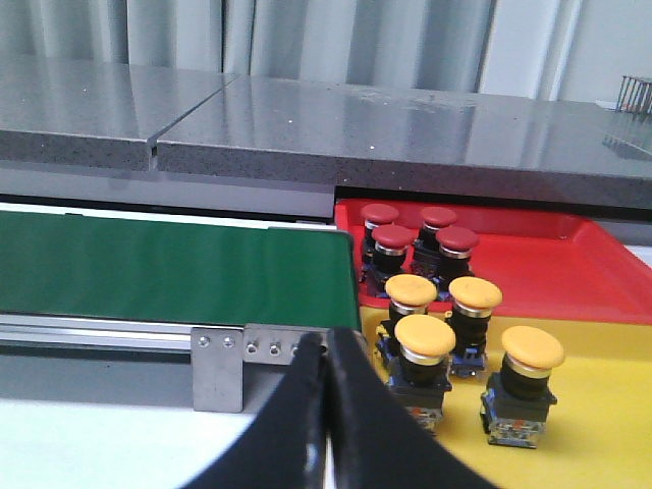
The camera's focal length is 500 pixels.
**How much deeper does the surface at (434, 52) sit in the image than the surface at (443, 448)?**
Approx. 1115 millimetres.

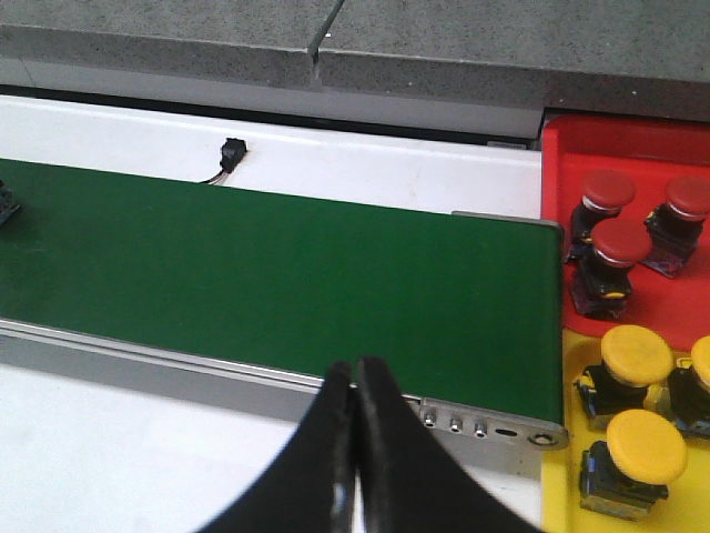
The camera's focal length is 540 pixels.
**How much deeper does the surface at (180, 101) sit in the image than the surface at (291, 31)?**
Approx. 82 millimetres.

